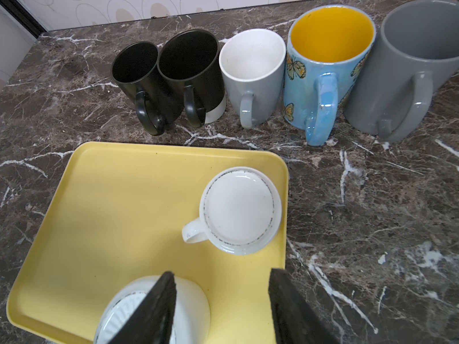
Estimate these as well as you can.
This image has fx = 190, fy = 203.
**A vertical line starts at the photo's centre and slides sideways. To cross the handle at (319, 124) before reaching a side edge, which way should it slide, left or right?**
Right

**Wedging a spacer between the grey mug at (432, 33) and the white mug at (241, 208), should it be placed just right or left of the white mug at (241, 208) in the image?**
Right

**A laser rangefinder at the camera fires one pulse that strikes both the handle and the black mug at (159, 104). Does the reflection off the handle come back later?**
No

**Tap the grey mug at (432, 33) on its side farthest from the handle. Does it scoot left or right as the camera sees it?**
Left

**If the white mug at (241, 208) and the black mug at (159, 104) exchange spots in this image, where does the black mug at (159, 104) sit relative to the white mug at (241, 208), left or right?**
Right

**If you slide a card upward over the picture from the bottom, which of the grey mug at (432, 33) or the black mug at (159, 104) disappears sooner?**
The black mug

